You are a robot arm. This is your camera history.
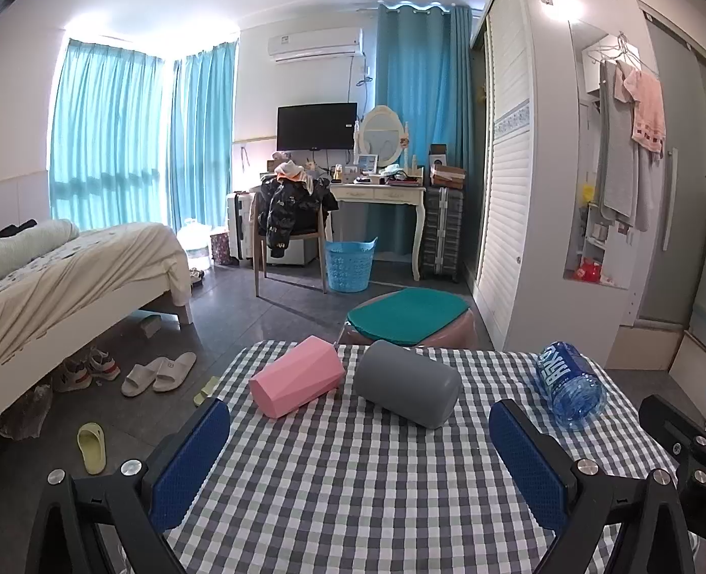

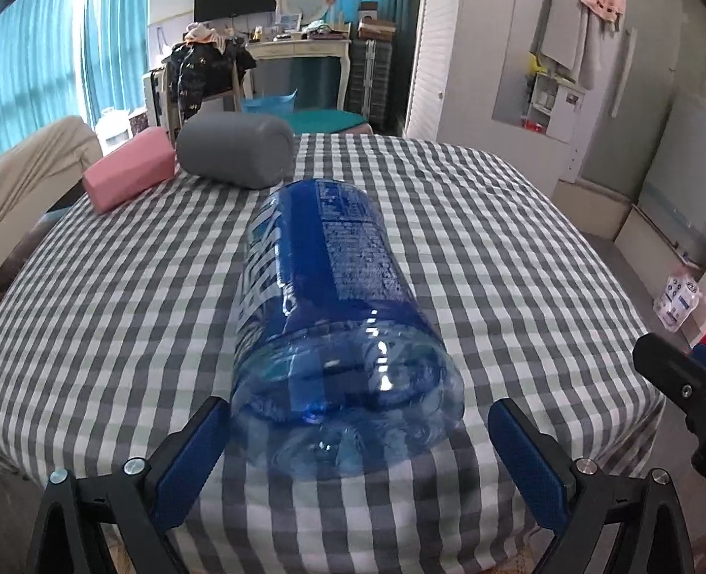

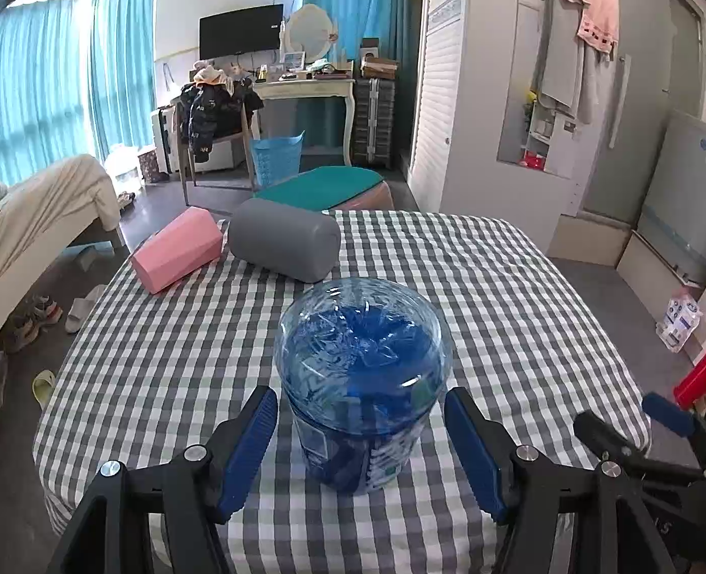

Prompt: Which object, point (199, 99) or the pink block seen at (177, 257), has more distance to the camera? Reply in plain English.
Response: When point (199, 99) and the pink block seen at (177, 257) are compared by camera distance, the farther is point (199, 99).

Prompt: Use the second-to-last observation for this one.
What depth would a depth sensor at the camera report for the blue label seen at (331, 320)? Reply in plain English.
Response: Looking through the camera, the blue label seen at (331, 320) is about 8 centimeters away.

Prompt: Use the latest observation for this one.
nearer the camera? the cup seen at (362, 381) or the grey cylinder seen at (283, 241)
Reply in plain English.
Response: Looking at the cup seen at (362, 381) and the grey cylinder seen at (283, 241), what sits nearer the lens is the cup.

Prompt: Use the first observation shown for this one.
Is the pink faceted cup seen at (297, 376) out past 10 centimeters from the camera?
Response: yes

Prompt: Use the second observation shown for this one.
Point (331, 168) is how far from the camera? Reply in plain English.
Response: Looking through the camera, point (331, 168) is about 30 centimeters away.

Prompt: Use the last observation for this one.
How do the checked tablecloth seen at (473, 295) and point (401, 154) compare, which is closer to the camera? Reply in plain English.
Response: In the comparison between the checked tablecloth seen at (473, 295) and point (401, 154), the closer to the camera is the checked tablecloth seen at (473, 295).

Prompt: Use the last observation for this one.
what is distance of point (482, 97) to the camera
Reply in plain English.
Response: Point (482, 97) sits 94 centimeters from the camera.

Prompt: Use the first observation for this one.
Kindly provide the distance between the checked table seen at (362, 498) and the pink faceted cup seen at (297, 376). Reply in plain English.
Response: The checked table seen at (362, 498) and the pink faceted cup seen at (297, 376) sit about 15 centimeters from each other.

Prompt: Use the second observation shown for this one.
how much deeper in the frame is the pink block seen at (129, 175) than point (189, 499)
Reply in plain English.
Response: The pink block seen at (129, 175) is more remote from the camera than point (189, 499) by 18 centimeters.

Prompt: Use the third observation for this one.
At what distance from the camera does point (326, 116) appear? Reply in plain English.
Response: The depth of point (326, 116) is 230 centimeters.

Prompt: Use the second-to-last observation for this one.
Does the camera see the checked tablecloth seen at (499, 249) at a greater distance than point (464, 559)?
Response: yes

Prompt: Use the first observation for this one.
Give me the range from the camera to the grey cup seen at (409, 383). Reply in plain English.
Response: Looking through the camera, the grey cup seen at (409, 383) is about 30 centimeters away.

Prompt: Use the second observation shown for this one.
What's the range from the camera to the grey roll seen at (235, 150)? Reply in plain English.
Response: The estimated depth of the grey roll seen at (235, 150) from the camera is 23 centimeters.

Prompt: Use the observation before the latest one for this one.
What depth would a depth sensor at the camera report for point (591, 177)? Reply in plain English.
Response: Point (591, 177) is at a depth of 117 centimeters.

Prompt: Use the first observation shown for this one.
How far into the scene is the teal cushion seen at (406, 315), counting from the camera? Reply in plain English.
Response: The depth of the teal cushion seen at (406, 315) is 69 centimeters.

